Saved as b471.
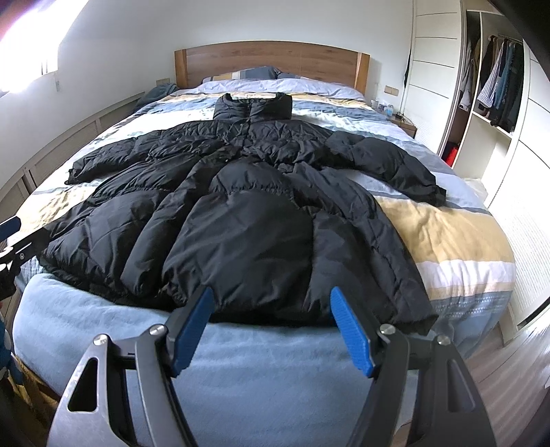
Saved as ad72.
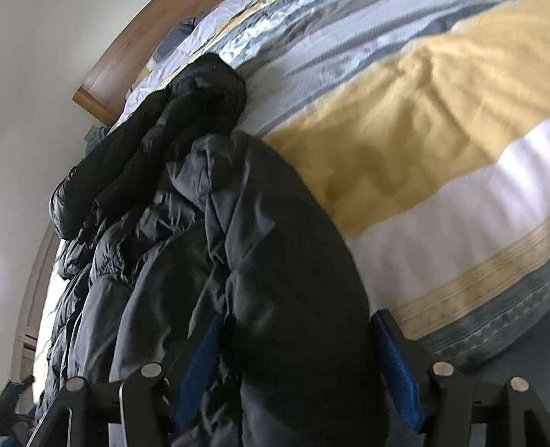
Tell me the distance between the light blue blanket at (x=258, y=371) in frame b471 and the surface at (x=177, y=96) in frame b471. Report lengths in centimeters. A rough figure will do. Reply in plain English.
roughly 188 cm
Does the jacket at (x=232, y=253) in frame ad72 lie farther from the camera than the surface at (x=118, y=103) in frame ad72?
Nope.
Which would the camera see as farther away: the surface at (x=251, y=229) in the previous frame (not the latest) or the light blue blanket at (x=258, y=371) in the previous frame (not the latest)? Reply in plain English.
The surface at (x=251, y=229) in the previous frame (not the latest), by depth.
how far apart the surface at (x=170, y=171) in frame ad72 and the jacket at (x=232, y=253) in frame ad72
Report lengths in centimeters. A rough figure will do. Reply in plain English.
Approximately 19 cm.
